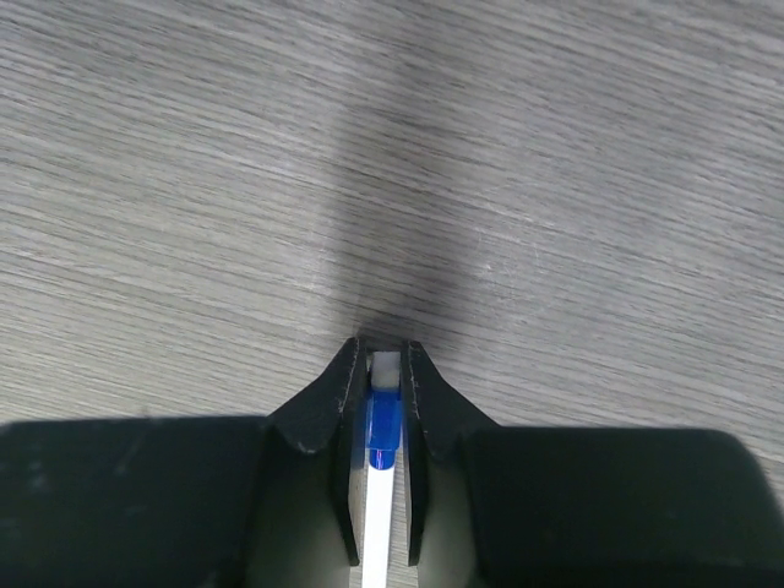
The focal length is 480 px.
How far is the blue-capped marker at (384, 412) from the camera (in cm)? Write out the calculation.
True size ≈ 3.7 cm
Opposite edges: (382, 469), (387, 352)
Apparent size = √((387 - 382)² + (469 - 352)²) = 117 px
Depth = focal length × true size / apparent size = 480 × 3.7 / 117 = 15.2 cm
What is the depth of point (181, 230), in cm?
13.9
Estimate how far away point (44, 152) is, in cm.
13.2
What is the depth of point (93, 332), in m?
0.15
